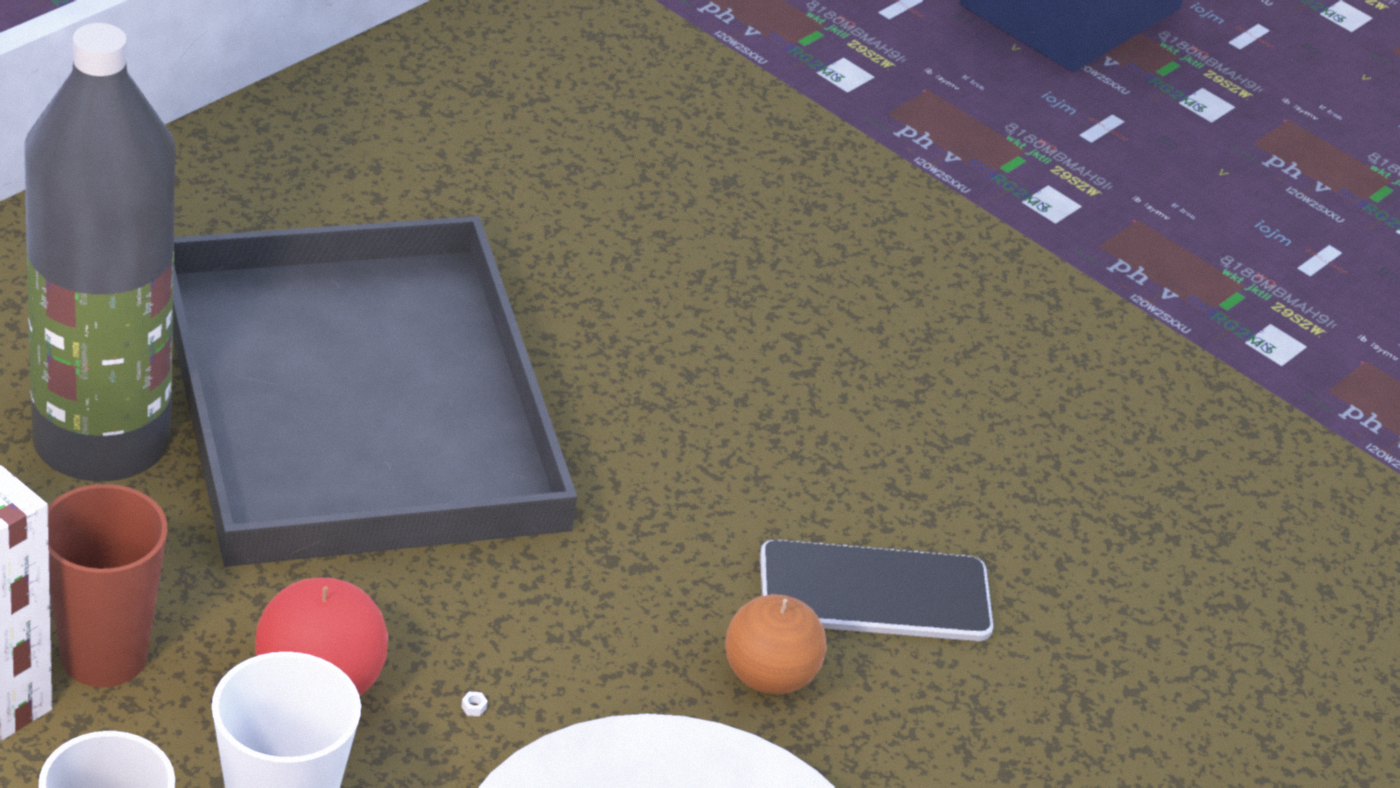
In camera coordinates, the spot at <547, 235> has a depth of 2.11 meters.
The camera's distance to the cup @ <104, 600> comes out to 1.67 meters.
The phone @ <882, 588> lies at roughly 1.87 meters from the camera.
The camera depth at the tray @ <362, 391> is 1.95 meters.
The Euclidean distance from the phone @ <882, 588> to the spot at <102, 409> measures 0.50 meters.
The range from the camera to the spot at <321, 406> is 1.94 meters.
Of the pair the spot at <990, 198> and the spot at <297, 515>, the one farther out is the spot at <990, 198>.
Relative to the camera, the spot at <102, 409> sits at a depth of 1.82 meters.
